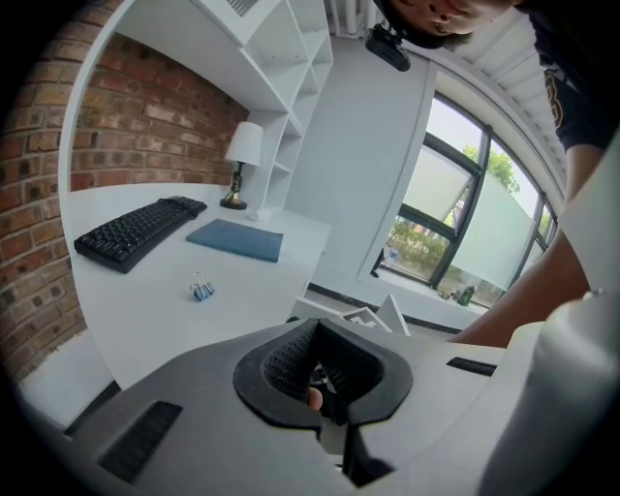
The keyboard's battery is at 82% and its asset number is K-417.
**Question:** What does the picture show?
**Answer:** A fisheye view over a gripper shows a white desk with a keyboard, a lamp, a flat blue item and a binder clip, with a brick wall, windows and a person nearby.

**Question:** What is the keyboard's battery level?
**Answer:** 82%

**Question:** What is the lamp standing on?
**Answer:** The white desk

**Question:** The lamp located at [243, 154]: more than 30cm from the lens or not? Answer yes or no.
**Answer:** yes

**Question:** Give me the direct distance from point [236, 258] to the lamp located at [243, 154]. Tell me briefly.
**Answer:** Point [236, 258] and the lamp located at [243, 154] sit about 47.6cm from each other.

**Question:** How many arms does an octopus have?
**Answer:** Eight

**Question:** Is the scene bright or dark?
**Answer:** Bright, with daylight from the windows

